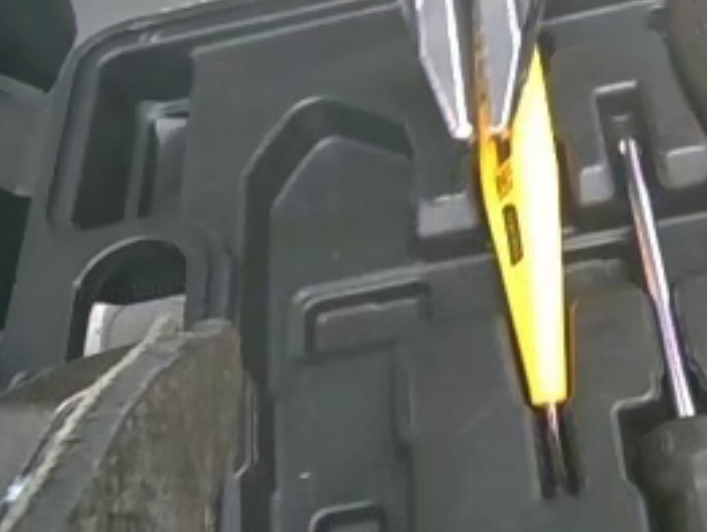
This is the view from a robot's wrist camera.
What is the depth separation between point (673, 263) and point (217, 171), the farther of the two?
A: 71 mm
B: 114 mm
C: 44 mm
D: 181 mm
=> C
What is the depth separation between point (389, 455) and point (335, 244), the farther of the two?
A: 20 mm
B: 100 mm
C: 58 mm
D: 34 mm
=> D
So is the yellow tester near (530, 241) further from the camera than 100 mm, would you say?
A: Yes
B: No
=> A
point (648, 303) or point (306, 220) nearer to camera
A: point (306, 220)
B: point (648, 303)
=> B
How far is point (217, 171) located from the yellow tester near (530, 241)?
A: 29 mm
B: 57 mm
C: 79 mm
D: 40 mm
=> C
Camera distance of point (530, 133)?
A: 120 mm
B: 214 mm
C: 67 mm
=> B
